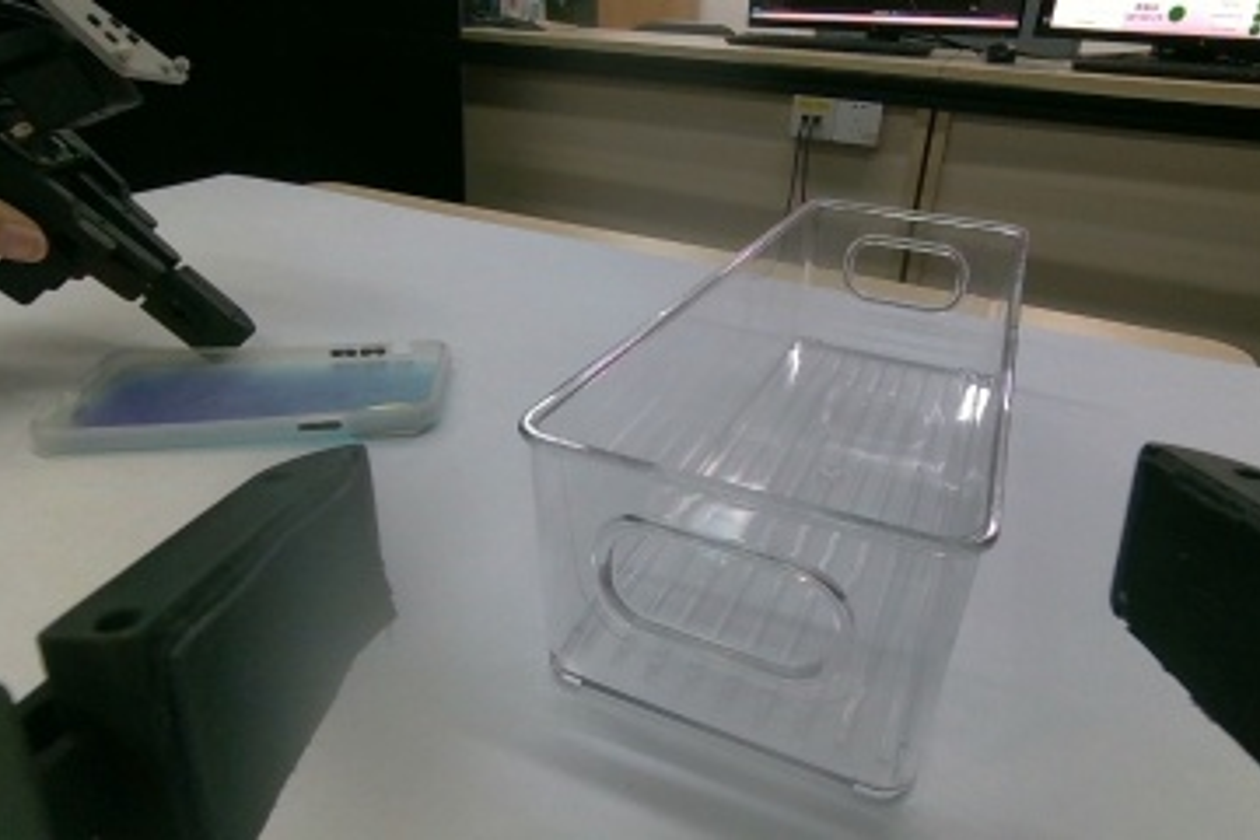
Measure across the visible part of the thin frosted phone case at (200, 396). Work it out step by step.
True size ~ 15.1 cm
Edges: (56, 404), (444, 383)
Size in pixels = sqrt((444 - 56)**2 + (404 - 383)**2) = 389 px
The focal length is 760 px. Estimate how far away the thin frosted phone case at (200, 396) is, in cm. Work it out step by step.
Distance from the camera = focal length * true size / size in pixels = 760 * 15.1 / 389 = 29.5 cm
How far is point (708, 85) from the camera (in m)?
1.169
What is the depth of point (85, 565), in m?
0.230
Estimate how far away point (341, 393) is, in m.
0.325
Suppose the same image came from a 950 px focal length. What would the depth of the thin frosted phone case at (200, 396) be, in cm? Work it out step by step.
Distance from the camera = focal length * true size / size in pixels = 950 * 15.1 / 389 = 36.9 cm
